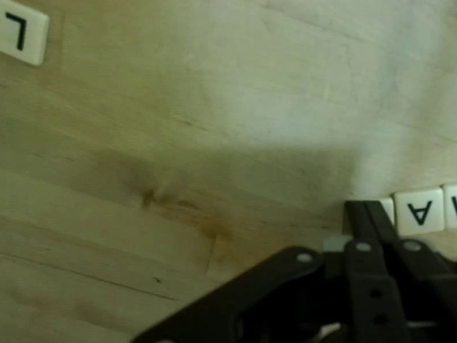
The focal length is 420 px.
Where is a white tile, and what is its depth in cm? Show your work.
Pixel: (18, 23)
Edges: (7, 54), (26, 6)
Apparent size = √((26 - 7)² + (54 - 6)²) = 52 px
Real size ≈ 1.9 cm
Distance from the camera = focal length · real size / apparent size = 420 · 1.9 / 52 = 15.3 cm
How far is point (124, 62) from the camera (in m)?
0.157
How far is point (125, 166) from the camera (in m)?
0.174
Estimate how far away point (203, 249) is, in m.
0.188
